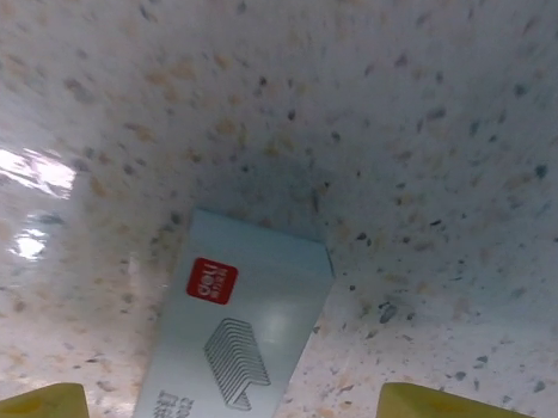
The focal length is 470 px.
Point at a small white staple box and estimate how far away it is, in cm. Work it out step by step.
Location: (230, 354)
Edges: (160, 322), (296, 361)
Span in pixels = √((296 - 160)² + (361 - 322)²) = 141 px
Physical span ≈ 3.0 cm
Depth = focal length · physical span / span in pixels = 470 · 3.0 / 141 = 10.0 cm
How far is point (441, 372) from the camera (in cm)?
11.6
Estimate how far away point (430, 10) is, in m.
0.08
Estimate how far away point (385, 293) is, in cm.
10.7
